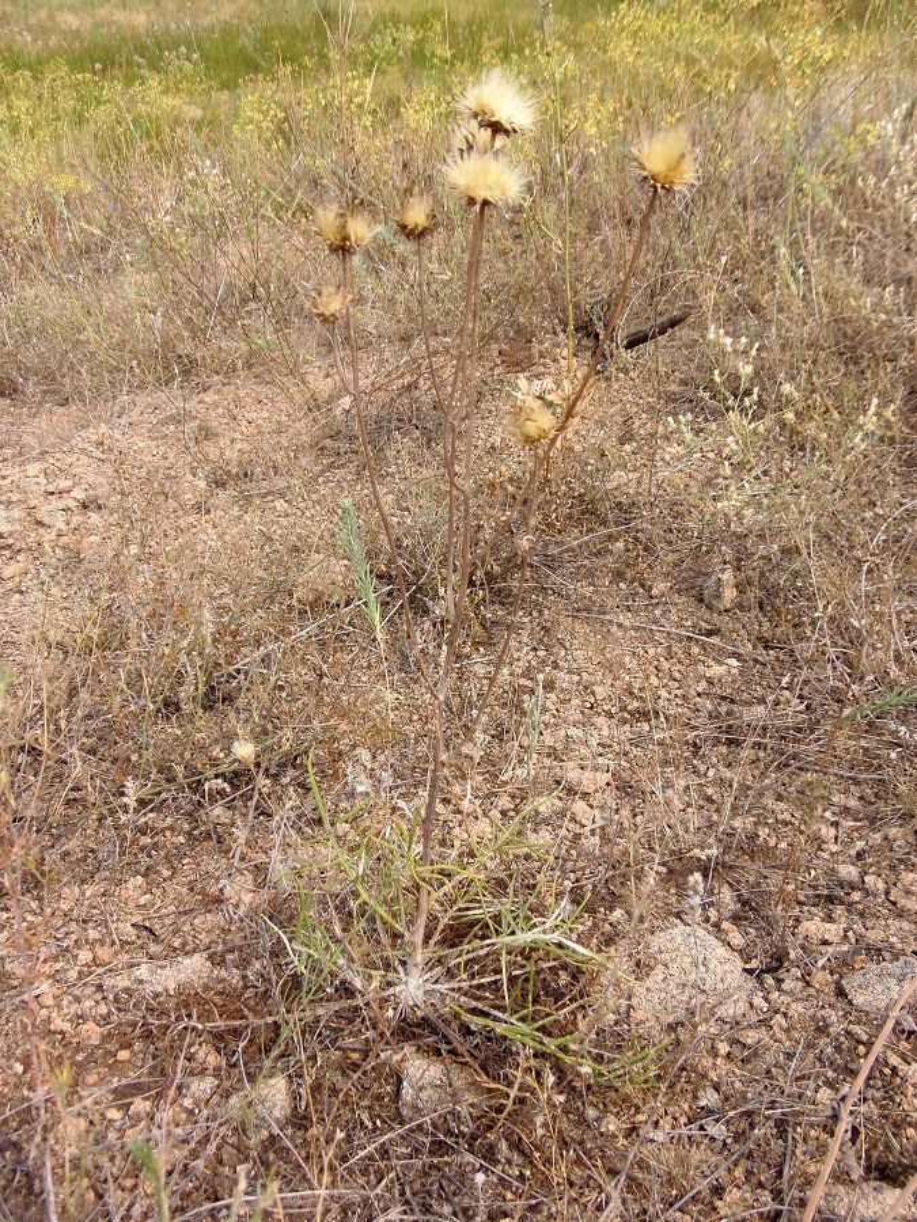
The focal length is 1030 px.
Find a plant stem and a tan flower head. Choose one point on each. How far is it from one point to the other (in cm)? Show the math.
Plant stem: pixel (465, 564), depth: about 54.7 cm
Tan flower head: pixel (485, 179), depth: about 47.1 cm
Offset across the image: about 17.2 cm
Depth offset = 54.7 - 47.1 = 7.6 cm
Straight-line distance = sqrt(offset across the image^2 + depth offset^2) = sqrt(17.2^2 + 7.6^2) = 18.8 cm
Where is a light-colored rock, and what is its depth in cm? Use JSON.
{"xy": [690, 978], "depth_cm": 62.1}
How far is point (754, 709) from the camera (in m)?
0.780
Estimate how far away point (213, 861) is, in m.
0.697
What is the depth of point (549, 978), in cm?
62.5
